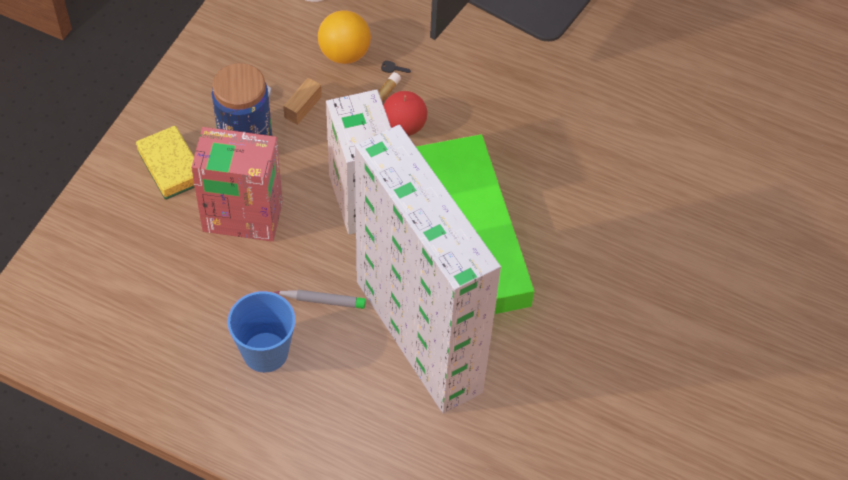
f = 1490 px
Looking through the camera, the spot at (215,181) is about 6.0 feet away.
Straight-line distance, the box @ (238,183) to the battery @ (389,86): 1.1 feet.
The estimated depth of the box @ (238,183) from the camera is 6.0 feet.
From the block @ (302,101) to the spot at (341,19) it is 0.4 feet.
